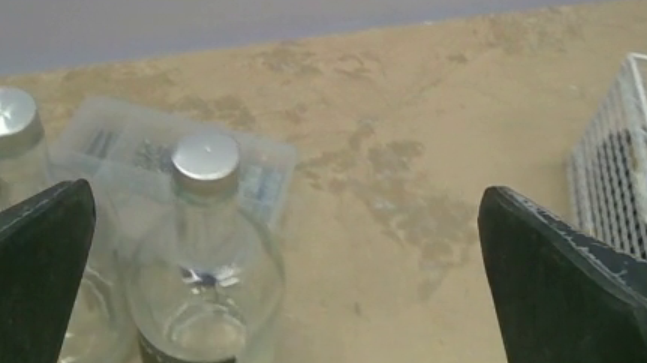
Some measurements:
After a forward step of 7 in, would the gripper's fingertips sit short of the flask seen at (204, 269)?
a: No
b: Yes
a
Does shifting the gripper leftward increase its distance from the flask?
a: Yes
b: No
b
